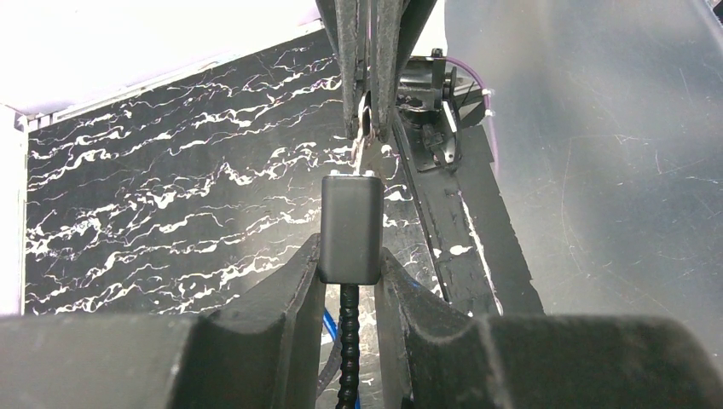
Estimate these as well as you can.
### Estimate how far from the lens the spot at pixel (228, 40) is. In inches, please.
27.7 in.

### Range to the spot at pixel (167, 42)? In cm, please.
68.9 cm.

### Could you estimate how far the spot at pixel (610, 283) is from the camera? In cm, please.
48.6 cm.

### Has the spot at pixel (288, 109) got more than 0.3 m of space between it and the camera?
Yes.

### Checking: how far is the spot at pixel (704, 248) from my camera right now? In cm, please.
47.7 cm.

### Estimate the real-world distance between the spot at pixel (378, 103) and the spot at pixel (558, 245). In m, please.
0.489 m.

